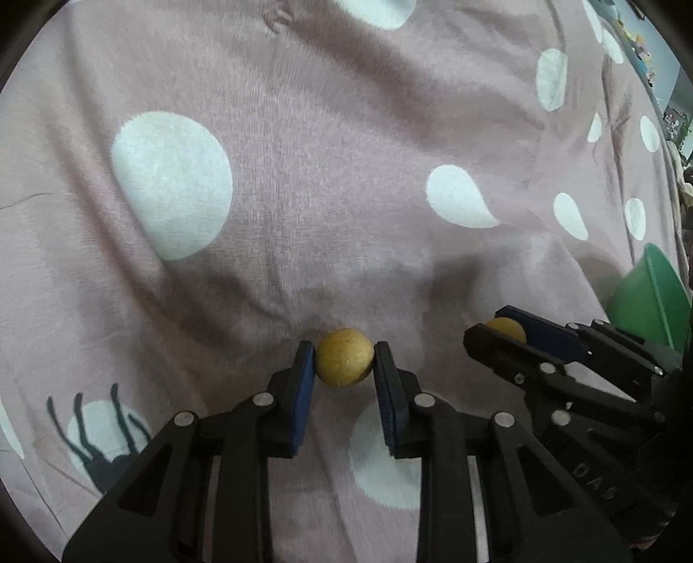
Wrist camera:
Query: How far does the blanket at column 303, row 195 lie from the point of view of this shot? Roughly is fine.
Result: 13 cm
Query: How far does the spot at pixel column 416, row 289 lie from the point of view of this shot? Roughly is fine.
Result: 15 cm
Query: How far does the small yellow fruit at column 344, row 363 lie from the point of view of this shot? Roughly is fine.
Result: 11 cm
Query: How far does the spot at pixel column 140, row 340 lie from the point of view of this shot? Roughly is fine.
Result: 9 cm
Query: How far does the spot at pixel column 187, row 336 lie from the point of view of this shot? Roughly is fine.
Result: 11 cm
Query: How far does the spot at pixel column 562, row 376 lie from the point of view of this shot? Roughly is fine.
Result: 7 cm
